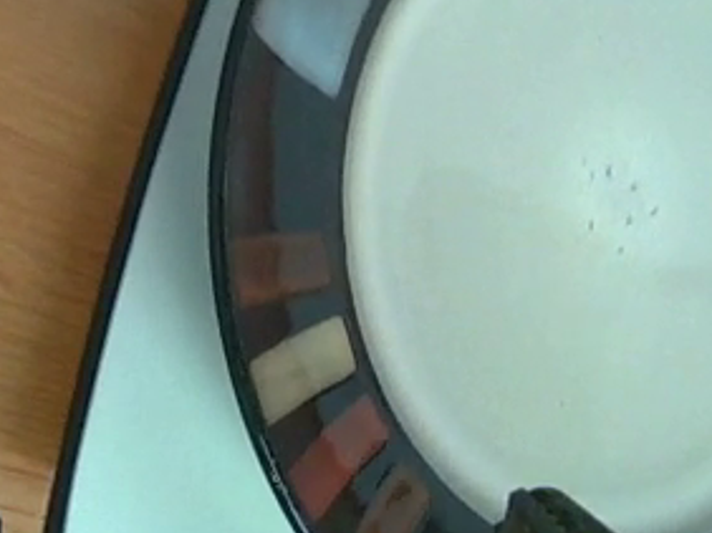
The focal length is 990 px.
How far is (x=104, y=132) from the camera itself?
20.4 centimetres

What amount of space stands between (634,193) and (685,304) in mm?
31

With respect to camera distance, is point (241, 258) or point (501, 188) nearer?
point (241, 258)

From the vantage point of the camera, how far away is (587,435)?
0.766ft

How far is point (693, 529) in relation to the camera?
0.246 m

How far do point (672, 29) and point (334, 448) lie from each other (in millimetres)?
135

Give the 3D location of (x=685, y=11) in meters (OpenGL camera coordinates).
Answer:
(0.080, 0.062, -0.248)

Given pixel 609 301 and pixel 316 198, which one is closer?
pixel 316 198

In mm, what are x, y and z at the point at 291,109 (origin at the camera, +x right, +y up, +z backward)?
(-12, 29, -179)

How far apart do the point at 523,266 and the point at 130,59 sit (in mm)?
97

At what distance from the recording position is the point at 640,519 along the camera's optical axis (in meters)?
0.240

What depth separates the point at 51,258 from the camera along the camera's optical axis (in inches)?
7.81

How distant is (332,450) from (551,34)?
107 millimetres

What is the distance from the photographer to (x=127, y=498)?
0.597 feet

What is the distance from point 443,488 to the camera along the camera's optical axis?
0.207 metres

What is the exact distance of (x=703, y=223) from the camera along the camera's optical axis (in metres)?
0.254

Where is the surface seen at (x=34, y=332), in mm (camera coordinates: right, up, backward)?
(-66, -13, -197)

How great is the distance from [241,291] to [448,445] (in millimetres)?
64

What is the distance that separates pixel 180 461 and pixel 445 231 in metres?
0.072

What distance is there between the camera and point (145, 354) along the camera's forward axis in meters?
0.187

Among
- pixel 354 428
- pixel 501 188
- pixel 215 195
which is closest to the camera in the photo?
pixel 215 195

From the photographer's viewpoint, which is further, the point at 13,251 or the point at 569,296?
the point at 569,296

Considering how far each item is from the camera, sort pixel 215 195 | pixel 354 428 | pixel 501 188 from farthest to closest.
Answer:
pixel 501 188 → pixel 354 428 → pixel 215 195
